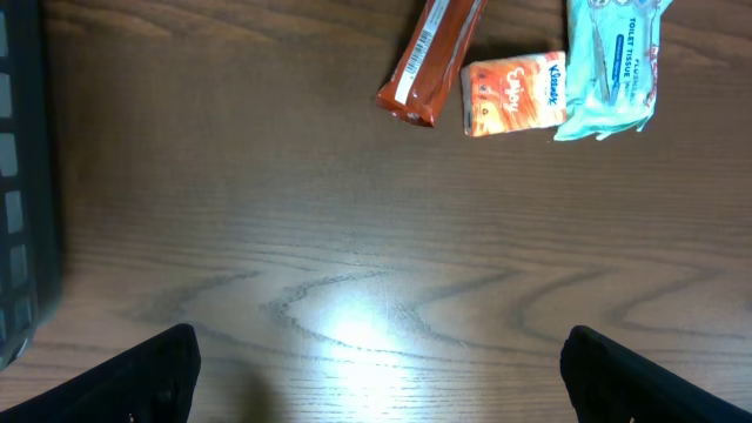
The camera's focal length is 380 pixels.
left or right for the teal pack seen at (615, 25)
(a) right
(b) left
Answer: a
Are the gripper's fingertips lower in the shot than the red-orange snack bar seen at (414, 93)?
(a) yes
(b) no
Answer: a
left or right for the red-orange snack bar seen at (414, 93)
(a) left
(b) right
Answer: b
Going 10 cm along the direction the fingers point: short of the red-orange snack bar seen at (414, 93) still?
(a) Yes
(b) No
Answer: a
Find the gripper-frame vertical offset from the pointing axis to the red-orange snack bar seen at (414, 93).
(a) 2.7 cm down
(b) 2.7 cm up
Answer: b
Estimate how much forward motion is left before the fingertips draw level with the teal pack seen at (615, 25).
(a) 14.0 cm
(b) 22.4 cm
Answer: b
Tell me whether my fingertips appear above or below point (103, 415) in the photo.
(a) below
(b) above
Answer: b
